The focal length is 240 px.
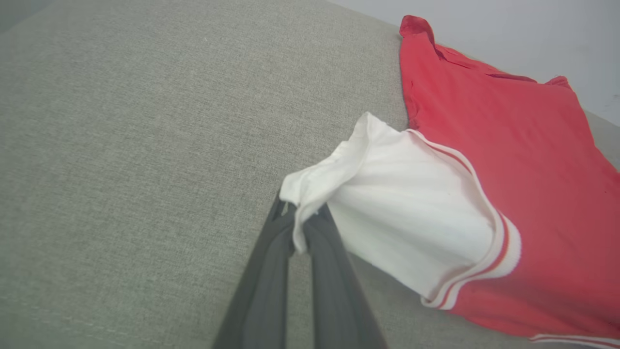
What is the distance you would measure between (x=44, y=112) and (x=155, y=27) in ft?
0.439

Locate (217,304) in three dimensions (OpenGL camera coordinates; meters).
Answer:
(-0.055, -0.084, -0.141)

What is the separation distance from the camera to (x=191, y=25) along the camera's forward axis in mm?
256

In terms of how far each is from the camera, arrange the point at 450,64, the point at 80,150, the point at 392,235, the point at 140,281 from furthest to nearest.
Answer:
the point at 450,64, the point at 80,150, the point at 140,281, the point at 392,235

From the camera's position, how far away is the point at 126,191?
15.6 centimetres

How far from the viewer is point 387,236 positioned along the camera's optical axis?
0.371 ft

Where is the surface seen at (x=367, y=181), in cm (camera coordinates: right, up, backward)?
(2.6, -0.6, -10.5)

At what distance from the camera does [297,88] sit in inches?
9.15

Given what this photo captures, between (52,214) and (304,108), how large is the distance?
19.7cm

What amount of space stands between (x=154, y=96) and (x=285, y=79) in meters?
0.117

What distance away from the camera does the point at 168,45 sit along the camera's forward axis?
9.07 inches

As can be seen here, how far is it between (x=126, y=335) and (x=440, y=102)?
1.093ft

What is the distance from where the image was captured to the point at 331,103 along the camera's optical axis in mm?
232

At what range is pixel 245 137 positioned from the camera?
19.2 cm

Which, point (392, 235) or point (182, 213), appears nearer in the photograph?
point (392, 235)

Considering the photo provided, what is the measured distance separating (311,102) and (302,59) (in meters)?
0.066

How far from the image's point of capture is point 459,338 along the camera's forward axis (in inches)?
6.27

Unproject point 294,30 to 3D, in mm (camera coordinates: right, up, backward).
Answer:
(-17, 172, -298)

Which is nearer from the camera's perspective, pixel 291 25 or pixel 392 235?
pixel 392 235

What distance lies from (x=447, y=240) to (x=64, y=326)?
0.666 feet

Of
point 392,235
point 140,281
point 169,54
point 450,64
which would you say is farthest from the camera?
point 450,64

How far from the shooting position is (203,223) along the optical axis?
0.516 ft

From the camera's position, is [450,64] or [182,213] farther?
[450,64]
